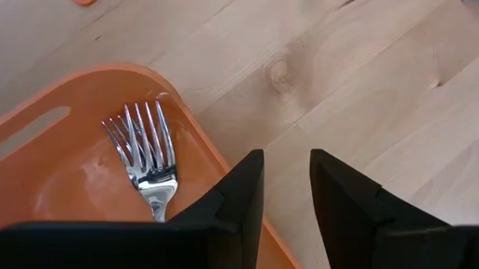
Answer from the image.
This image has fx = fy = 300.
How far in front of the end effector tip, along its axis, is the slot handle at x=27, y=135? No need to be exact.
4cm
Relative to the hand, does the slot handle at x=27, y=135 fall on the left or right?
left
